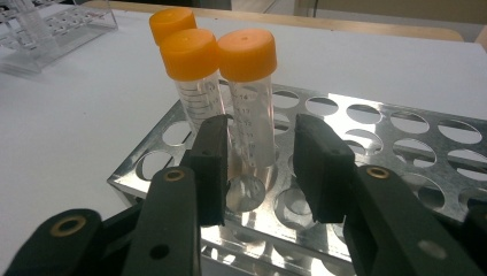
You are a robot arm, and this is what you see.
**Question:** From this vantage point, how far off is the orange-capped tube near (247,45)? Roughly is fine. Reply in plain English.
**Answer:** In this image, the depth of the orange-capped tube near (247,45) is roughly 8 cm.

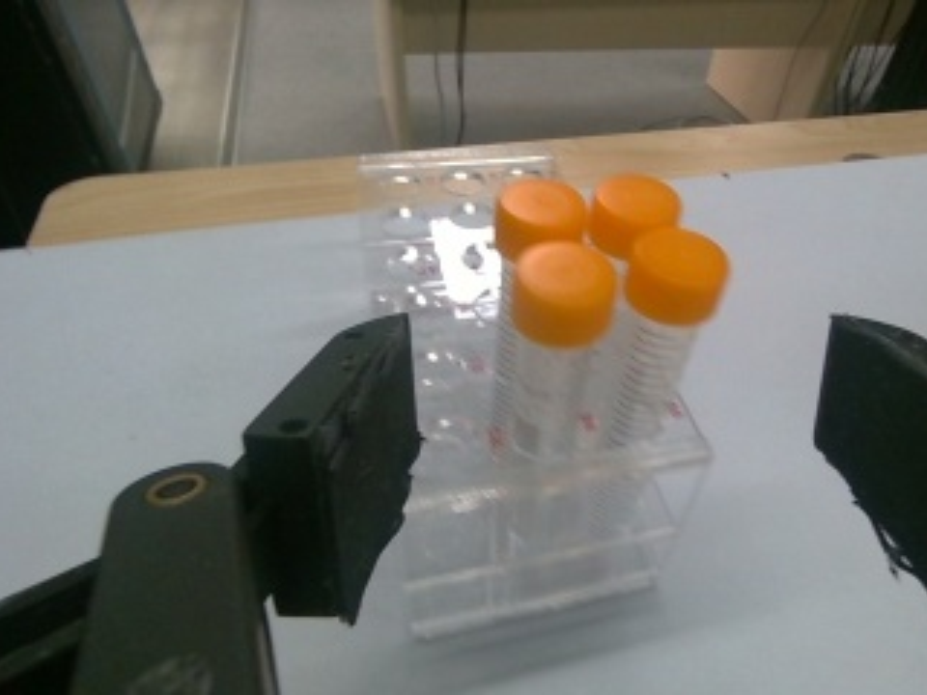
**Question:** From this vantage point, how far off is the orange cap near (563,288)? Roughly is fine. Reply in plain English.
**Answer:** In this image, the depth of the orange cap near (563,288) is roughly 12 cm.

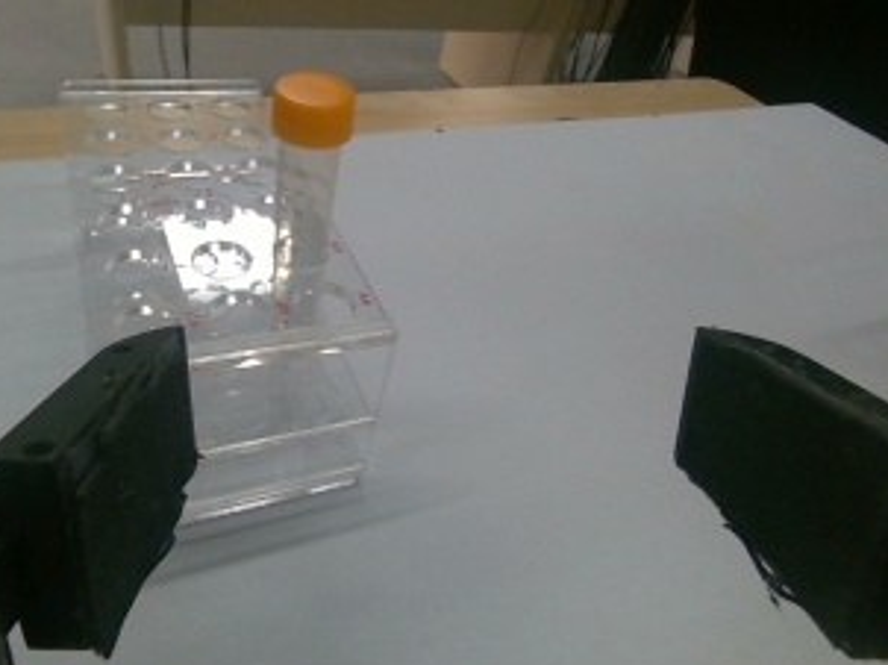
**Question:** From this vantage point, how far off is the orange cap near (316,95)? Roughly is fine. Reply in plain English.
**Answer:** In this image, the depth of the orange cap near (316,95) is roughly 16 cm.

